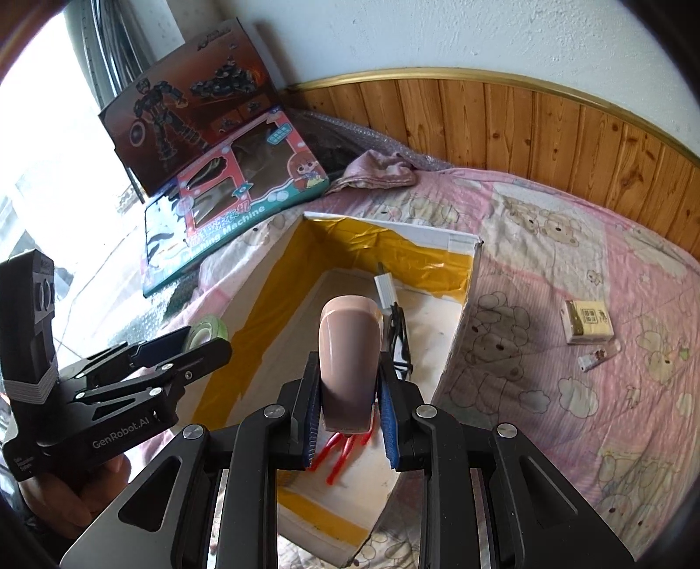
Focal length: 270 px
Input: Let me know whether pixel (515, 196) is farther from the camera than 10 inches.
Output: yes
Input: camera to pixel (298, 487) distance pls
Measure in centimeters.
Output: about 24.5 centimeters
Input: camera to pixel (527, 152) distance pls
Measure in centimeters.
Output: about 38.6 centimeters
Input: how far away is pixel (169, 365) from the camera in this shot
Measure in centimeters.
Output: about 12.3 centimeters
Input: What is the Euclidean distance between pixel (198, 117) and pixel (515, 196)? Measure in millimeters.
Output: about 763 millimeters
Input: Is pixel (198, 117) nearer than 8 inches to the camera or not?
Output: no
